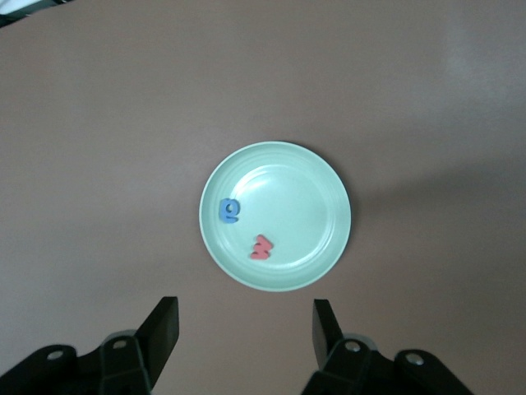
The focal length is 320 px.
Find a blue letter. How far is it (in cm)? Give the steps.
Pixel: (230, 211)
Opposite edges: (229, 198), (229, 223)
Size in the image = 223 - 198 = 25 px
True size ≈ 3.5 cm
Depth = focal length * true size / size in the image = 320 * 3.5 / 25 = 44.8 cm
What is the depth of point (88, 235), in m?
0.490
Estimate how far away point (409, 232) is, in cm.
41.9
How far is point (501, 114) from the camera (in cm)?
38.3
